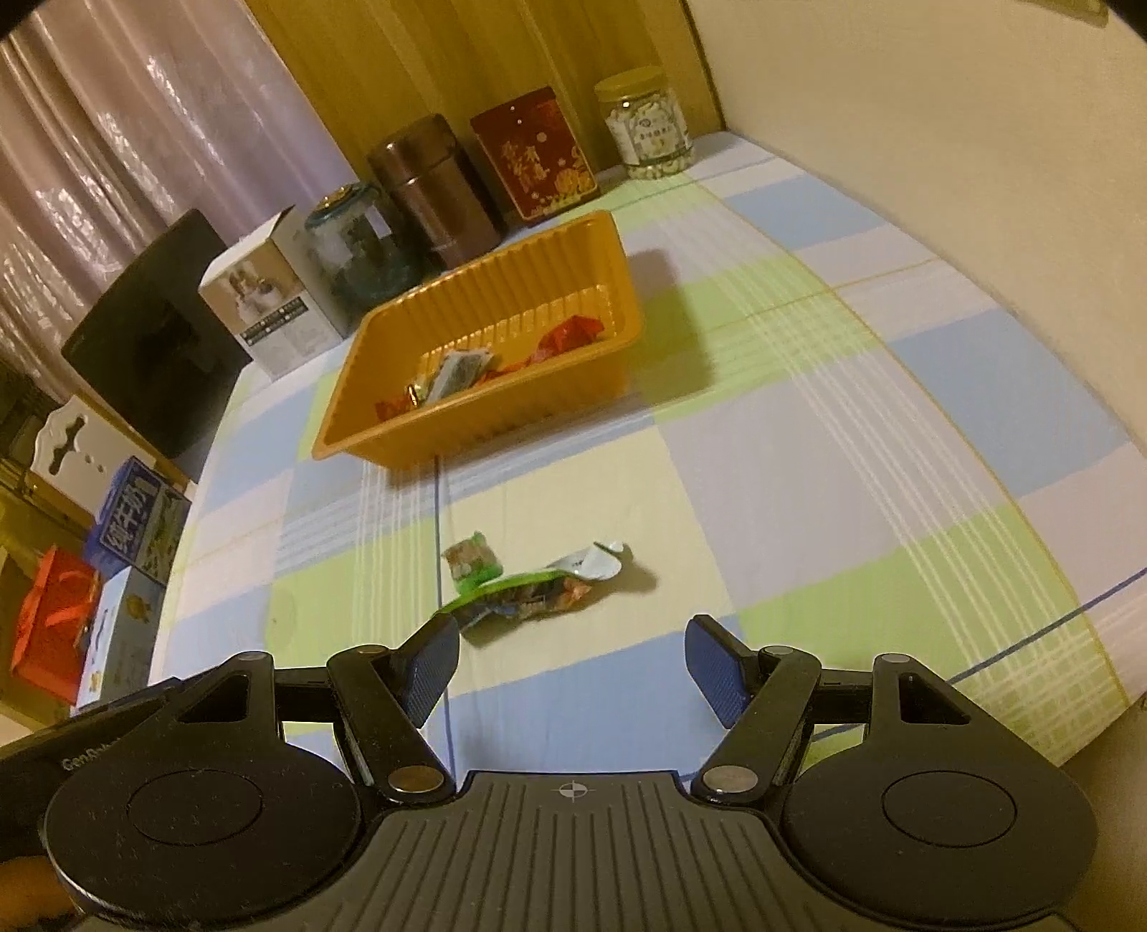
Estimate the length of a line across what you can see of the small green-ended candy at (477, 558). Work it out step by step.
Physical size ≈ 3.1 cm
Edge pixels: (451, 573), (493, 551)
Size in the image = √((493 − 451)² + (573 − 551)²) = 47 px
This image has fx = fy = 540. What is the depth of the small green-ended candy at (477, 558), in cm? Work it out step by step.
Distance from the camera = focal length × physical size / size in the image = 540 × 3.1 / 47 = 35.6 cm
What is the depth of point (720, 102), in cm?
60.4
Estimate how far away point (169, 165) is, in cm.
102.7
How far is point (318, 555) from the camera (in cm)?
41.9
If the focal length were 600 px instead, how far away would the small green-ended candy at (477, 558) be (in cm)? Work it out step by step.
Distance from the camera = focal length × physical size / size in the image = 600 × 3.1 / 47 = 39.6 cm
